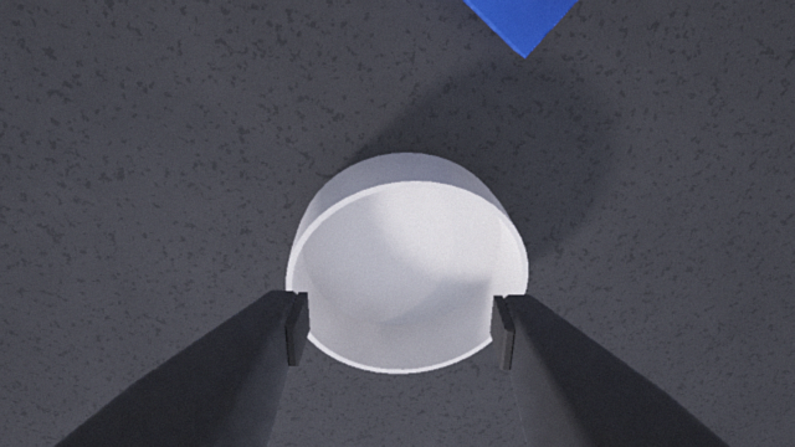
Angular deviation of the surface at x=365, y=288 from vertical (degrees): 90
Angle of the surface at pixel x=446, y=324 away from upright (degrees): 5
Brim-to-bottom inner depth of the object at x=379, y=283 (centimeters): 2.3
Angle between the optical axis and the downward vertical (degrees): 32
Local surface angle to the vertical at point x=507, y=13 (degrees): 90
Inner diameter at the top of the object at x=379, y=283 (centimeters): 7.7
